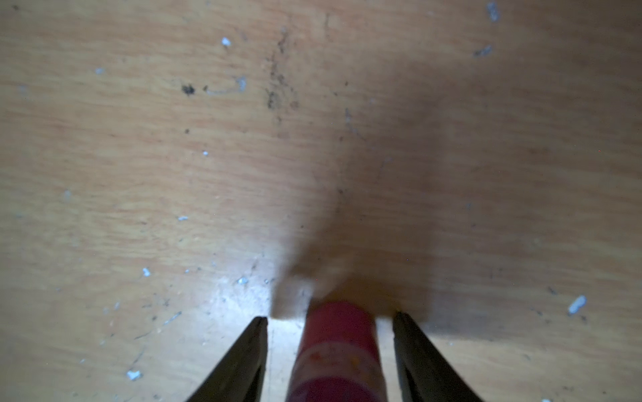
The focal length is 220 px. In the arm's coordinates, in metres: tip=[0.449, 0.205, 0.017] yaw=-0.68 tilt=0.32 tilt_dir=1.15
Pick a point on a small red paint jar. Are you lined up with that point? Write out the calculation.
Small red paint jar: pixel (338, 348)
Going straight down, the gripper lands at: (326, 327)
Gap right in the picture: about 0.005 m
Gap up in the picture: about 0.009 m (as if seen from straight overhead; perspective puts the point's pixel below the landing spot)
Picture right, in the arm's axes = (cos(yaw), sin(yaw)) = (cos(-0.68), sin(-0.68)) = (0.778, -0.629)
Picture up, in the arm's axes = (-sin(yaw), cos(yaw)) = (0.629, 0.778)
Move = gap right * picture right + gap up * picture up = 0.005 * (0.778, -0.629) + 0.009 * (0.629, 0.778) = (0.010, 0.004) m
New position = tip + move = (0.449, 0.205) + (0.010, 0.004) = (0.459, 0.209) m
Length of the move = sqrt(0.010^2 + 0.004^2) = 0.011 m
Lined up (within 0.02 m)? 0.011 < 0.02, so yes
